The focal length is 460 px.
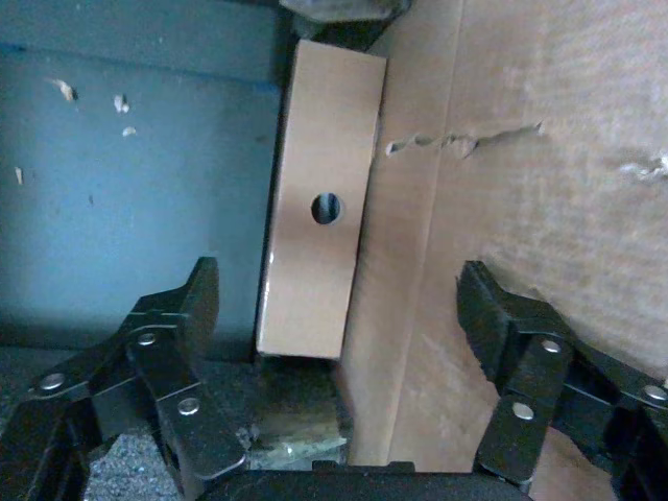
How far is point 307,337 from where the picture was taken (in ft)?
0.942

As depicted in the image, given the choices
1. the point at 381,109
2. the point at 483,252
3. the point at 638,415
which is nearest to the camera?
the point at 638,415

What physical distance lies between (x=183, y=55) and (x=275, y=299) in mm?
153

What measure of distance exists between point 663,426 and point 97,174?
28.9 cm

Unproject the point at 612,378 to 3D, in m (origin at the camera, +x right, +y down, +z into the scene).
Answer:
(0.060, 0.028, 0.101)

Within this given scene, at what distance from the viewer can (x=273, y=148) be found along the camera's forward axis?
0.289 metres

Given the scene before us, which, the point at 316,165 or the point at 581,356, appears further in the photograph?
the point at 316,165

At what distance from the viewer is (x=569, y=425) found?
10.7 cm

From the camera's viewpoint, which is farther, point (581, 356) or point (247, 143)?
point (247, 143)

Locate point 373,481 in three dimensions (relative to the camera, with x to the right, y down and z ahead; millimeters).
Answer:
(6, 37, 72)

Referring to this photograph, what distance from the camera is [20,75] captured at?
25.4cm

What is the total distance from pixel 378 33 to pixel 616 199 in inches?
7.89

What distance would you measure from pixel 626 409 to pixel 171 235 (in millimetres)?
257

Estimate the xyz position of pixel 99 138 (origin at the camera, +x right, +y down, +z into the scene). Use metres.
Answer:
(-0.142, -0.068, 0.268)

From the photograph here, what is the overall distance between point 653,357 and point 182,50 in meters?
0.263

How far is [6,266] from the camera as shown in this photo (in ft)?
0.891

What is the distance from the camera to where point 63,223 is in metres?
0.274

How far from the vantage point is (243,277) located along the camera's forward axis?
0.995ft

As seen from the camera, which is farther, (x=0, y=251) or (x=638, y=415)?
(x=0, y=251)

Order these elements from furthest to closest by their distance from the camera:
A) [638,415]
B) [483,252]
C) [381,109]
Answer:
1. [381,109]
2. [483,252]
3. [638,415]

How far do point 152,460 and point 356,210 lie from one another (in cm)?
17.1

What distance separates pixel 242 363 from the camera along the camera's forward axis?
0.309m

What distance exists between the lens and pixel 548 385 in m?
0.097
